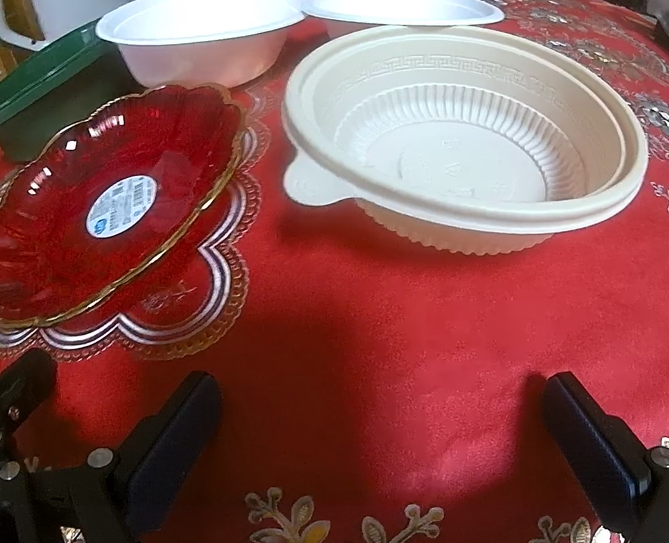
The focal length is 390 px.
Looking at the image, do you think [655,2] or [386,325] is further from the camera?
[655,2]

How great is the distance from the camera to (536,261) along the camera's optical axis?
5.22 inches

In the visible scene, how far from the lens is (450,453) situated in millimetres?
99

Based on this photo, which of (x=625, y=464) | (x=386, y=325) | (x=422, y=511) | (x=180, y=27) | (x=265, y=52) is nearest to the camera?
(x=625, y=464)

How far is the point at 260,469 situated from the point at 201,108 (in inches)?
6.70

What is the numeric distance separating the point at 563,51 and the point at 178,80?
1.005ft

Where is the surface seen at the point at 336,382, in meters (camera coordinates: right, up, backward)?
(0.000, -0.034, -0.115)

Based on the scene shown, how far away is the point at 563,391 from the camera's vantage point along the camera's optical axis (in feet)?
0.29

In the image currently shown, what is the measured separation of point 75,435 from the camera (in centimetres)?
10.8

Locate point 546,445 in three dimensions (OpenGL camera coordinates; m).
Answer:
(0.062, -0.053, -0.094)

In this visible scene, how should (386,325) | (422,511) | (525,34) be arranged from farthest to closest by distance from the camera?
(525,34), (386,325), (422,511)

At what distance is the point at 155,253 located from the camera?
11.5 centimetres

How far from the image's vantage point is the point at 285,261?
14.3cm

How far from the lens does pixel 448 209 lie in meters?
0.09

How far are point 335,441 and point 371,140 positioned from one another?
0.414 ft

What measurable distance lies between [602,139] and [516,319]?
88 mm

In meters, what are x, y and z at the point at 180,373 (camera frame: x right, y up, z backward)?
(-0.053, -0.034, -0.121)

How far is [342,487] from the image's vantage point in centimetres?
9.7

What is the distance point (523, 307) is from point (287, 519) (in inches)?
4.07

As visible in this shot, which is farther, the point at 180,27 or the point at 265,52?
the point at 180,27

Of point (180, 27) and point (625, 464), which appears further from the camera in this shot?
point (180, 27)

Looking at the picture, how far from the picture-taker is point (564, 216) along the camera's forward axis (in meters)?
0.09

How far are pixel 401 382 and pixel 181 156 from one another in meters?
0.15
